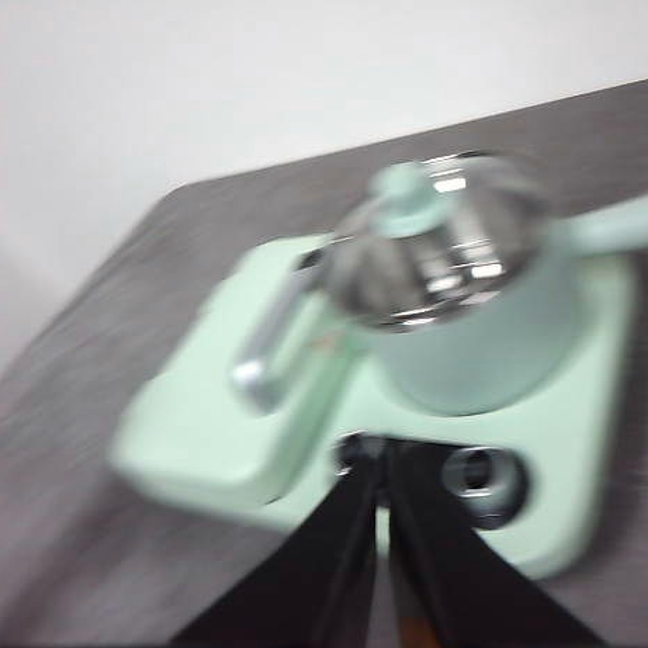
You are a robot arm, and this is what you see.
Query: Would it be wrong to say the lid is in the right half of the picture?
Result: no
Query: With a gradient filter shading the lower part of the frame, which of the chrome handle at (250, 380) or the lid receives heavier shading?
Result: the chrome handle
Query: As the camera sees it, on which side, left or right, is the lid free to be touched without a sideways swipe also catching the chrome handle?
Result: right
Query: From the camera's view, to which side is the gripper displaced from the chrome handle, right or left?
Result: right
